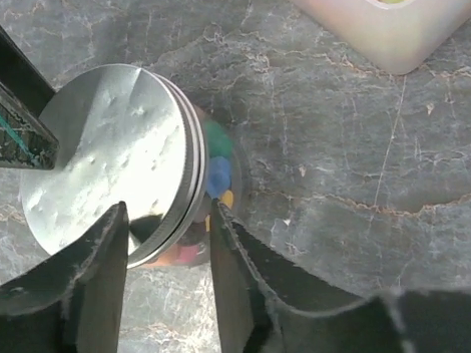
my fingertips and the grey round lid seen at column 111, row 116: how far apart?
46 millimeters
